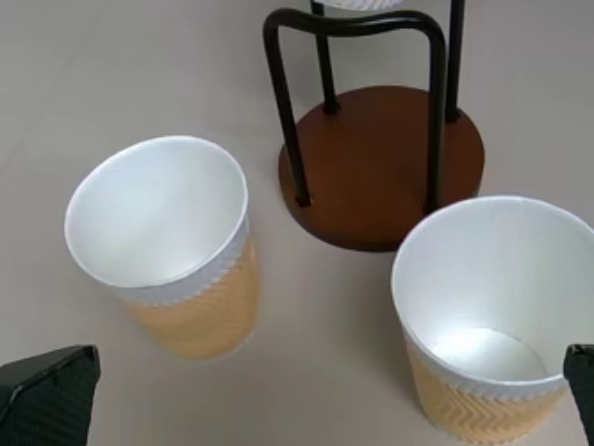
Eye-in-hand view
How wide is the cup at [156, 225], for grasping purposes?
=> 90 millimeters
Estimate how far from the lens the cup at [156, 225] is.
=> 303 millimeters
